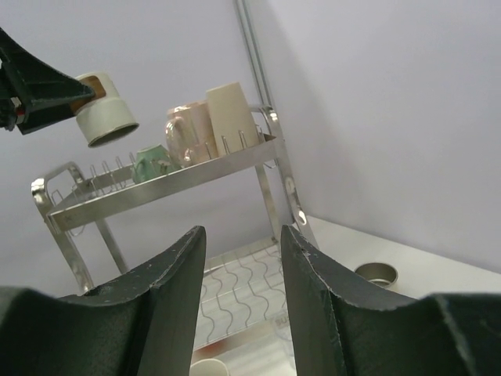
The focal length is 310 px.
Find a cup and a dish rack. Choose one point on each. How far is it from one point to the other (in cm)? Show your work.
Cup: pixel (105, 117), depth ≈ 40.9 cm
Dish rack: pixel (243, 295), depth ≈ 65.9 cm
Gap in the image plane ≈ 37.0 cm
Depth gap = 65.9 - 40.9 = 25.0 cm
Distance = sqrt(gap in the image plane^2 + depth gap^2) = sqrt(37.0^2 + 25.0^2) = 44.7 cm
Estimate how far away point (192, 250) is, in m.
0.11
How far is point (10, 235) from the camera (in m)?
0.67
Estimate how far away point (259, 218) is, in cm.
99.6
